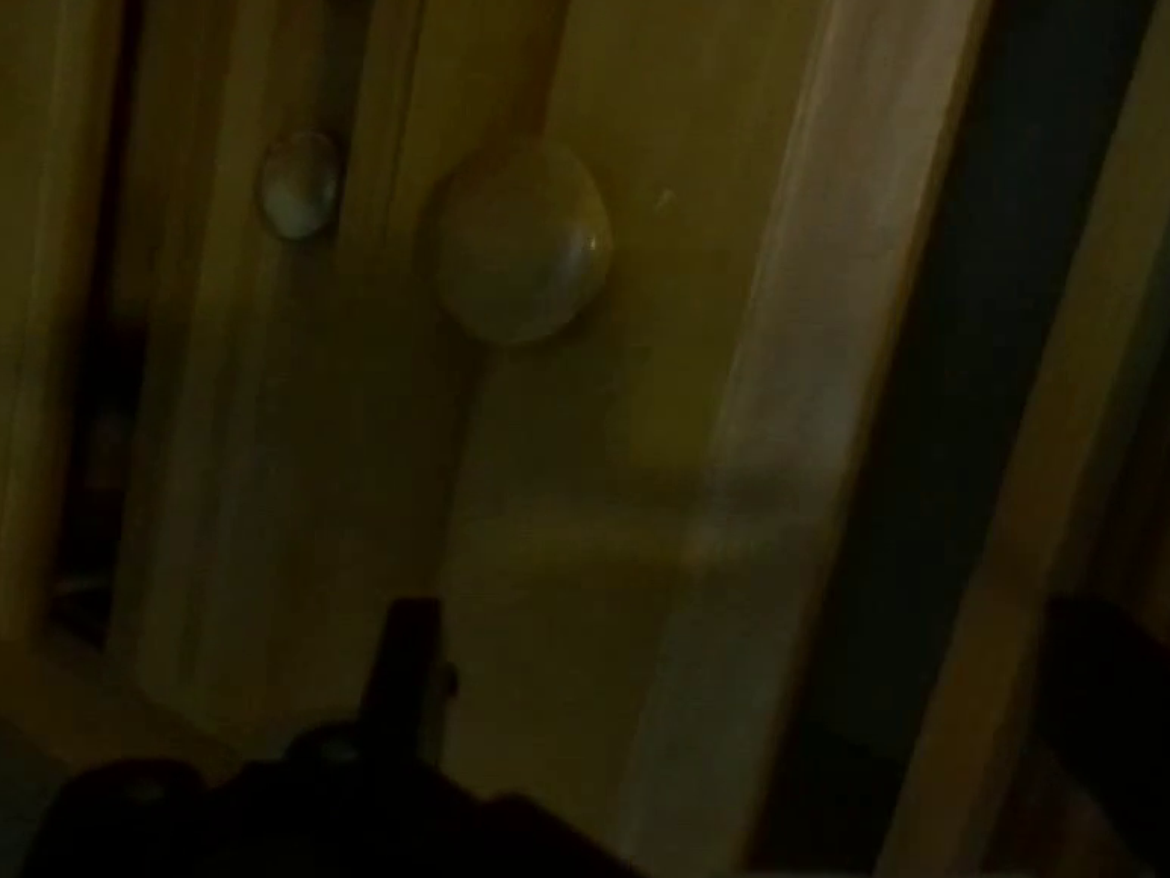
required jaw opening for the round knob located at (515,250): 4 cm
the round knob located at (515,250) distance to camera: 24 cm
